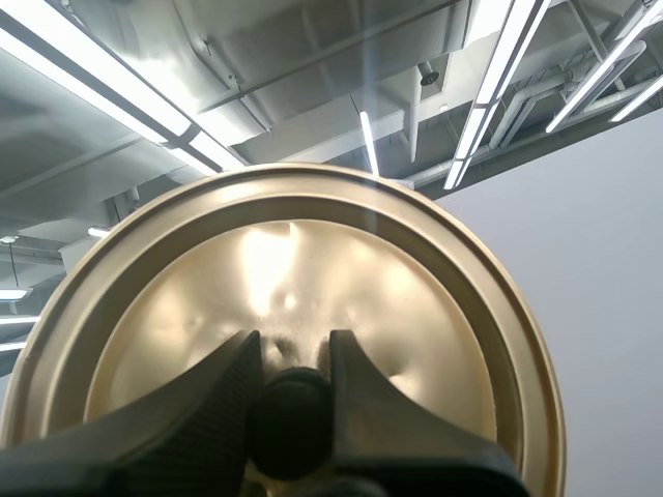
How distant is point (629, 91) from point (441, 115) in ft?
5.410

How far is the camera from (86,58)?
3.335 feet

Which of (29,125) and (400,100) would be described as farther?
(400,100)

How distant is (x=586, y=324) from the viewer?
0.767 meters

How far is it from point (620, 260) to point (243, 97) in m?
2.105

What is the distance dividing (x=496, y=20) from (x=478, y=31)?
11.0 centimetres

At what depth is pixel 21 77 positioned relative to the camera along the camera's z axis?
1.833 metres

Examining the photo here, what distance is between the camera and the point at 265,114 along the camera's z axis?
99.45 inches

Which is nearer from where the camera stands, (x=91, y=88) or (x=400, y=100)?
(x=91, y=88)

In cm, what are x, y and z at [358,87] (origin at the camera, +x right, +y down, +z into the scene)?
(12.7, -100.4, 251.8)

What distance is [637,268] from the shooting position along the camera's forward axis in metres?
0.762

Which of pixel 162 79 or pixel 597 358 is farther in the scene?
pixel 162 79

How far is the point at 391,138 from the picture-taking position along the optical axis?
151.85 inches

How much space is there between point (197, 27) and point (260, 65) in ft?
1.263

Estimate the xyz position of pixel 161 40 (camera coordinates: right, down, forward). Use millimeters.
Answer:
(-840, -980, 1888)

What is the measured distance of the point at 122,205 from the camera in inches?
133.73

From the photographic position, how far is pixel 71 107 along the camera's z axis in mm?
2062
